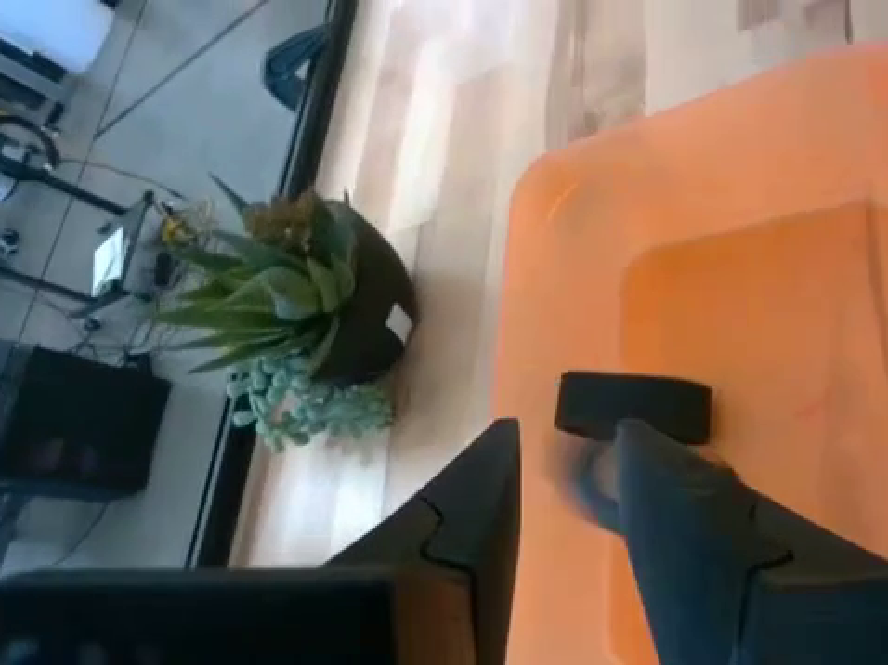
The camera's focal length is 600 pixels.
right or left: where does the potted plant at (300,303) have to go to get to the orange bin at (725,260)?
right
Picture the gripper moving 200 millimetres forward the way it points: would its fingertips end up short of the orange bin at (725,260)?
nope
